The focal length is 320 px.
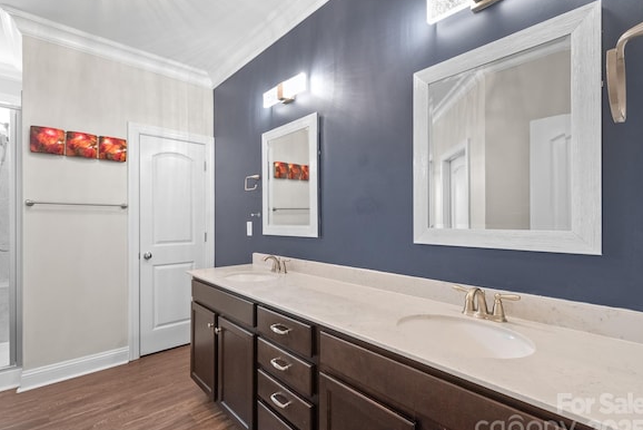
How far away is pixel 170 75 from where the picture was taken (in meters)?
3.05

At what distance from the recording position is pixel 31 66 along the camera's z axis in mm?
2373

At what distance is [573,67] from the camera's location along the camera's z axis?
3.52 feet

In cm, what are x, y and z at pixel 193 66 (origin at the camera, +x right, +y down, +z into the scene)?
(-126, -145, 309)

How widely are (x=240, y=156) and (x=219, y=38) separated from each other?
0.97m

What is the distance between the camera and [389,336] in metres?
0.99

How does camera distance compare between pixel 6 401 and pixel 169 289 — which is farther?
pixel 169 289

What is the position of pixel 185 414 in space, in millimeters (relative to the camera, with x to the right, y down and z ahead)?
(-862, 1263, 1955)

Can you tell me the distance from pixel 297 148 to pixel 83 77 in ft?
6.44

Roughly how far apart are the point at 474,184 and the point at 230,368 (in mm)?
1549

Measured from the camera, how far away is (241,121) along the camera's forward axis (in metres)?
2.87

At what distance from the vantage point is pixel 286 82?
7.26ft

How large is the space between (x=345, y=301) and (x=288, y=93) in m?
1.50

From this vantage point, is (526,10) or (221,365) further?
(221,365)

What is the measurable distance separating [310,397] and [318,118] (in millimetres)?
1569

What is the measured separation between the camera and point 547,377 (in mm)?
727

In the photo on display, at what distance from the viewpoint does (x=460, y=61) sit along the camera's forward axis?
1.35 meters

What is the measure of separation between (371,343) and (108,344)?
269cm

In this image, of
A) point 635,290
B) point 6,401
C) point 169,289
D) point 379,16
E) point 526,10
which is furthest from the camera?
point 169,289

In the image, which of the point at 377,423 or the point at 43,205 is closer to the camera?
the point at 377,423

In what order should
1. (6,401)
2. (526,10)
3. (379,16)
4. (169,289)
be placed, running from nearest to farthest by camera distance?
1. (526,10)
2. (379,16)
3. (6,401)
4. (169,289)

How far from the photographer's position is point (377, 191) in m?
1.68

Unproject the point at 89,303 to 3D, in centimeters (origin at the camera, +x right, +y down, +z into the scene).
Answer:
(-193, 74, 257)
